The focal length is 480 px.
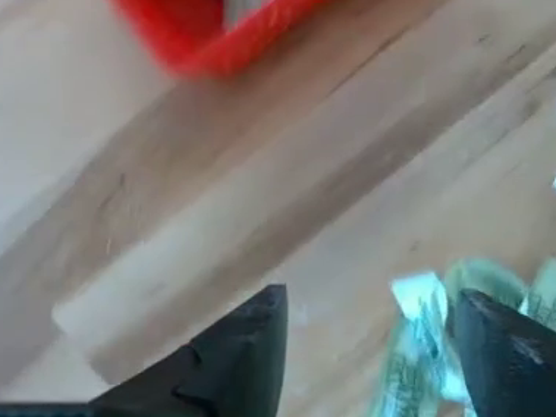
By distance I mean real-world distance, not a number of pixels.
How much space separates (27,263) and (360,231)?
0.143m

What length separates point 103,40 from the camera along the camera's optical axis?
0.216 meters

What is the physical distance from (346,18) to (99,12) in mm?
106

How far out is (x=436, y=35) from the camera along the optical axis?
0.674 feet

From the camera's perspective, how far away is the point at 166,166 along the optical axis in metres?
0.212

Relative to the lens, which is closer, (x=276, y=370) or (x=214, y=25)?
(x=276, y=370)

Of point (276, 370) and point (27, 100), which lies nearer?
point (276, 370)

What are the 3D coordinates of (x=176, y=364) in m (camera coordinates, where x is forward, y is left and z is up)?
(0.070, 0.014, -0.023)

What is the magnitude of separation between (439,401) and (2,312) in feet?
0.628

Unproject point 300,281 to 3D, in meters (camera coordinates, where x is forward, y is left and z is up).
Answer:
(0.205, -0.010, -0.032)

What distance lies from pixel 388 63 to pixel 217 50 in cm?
8.6

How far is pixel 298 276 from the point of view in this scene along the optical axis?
0.205 m

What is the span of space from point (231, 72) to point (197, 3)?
0.032 m

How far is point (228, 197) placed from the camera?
209 millimetres

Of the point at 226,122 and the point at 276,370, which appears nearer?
the point at 276,370

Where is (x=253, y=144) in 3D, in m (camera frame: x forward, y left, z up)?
(0.209, 0.010, 0.027)

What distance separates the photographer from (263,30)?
171 millimetres

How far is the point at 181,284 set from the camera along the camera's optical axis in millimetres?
209

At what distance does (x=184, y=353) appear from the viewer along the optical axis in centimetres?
7.4

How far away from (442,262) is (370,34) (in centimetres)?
10.4

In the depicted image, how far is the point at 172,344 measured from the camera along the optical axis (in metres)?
0.208
